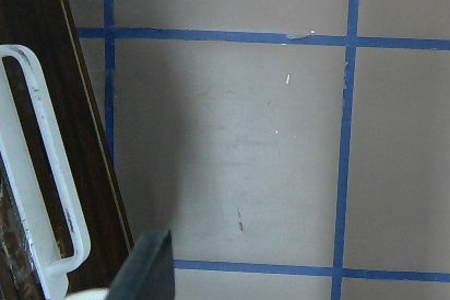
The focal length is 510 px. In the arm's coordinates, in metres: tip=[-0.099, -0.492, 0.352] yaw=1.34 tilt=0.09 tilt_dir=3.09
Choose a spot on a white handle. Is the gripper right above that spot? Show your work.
White handle: pixel (52, 268)
Where the gripper would land: (314, 114)
Gap right in the picture ≈ -0.186 m
Gap up in the picture ≈ -0.088 m
Picture right, in the arm's axes = (cos(yaw), sin(yaw)) = (cos(1.34), sin(1.34)) = (0.229, 0.973)
Picture up, in the arm's axes = (-sin(yaw), cos(yaw)) = (-0.973, 0.229)
Move = gap right · picture right + gap up · picture up = -0.186 · (0.229, 0.973) + (-0.088) · (-0.973, 0.229) = (0.043, -0.201) m
Goal = tip + move = (-0.099, -0.492) + (0.043, -0.201) = (-0.056, -0.693) m
Distance to move = √(0.043² + (-0.201)²) = 0.206 m
Lined up (within 0.02 m)? 0.206 ≥ 0.02, so no
